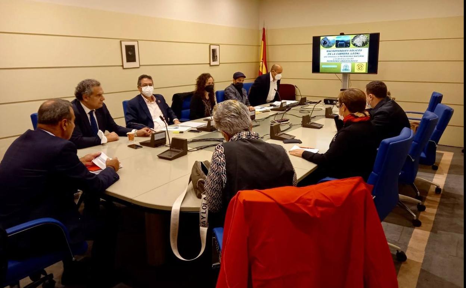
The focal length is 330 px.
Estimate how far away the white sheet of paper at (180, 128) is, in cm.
333.8
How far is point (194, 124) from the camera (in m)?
3.53
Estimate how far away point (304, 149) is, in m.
2.46
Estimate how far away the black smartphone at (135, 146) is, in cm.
264.1
